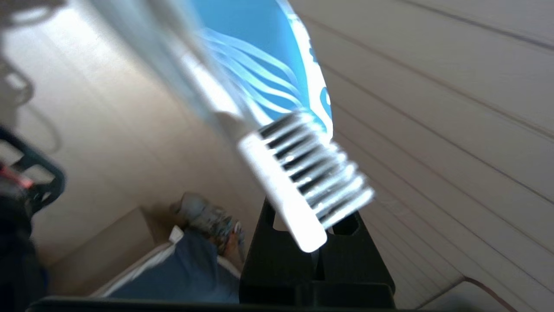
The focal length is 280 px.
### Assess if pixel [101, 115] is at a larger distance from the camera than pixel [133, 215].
No.

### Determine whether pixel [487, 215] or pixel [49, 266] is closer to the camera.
Pixel [487, 215] is closer.

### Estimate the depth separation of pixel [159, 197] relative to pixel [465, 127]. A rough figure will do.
by 31 in

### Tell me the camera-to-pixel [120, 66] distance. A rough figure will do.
About 35 in.

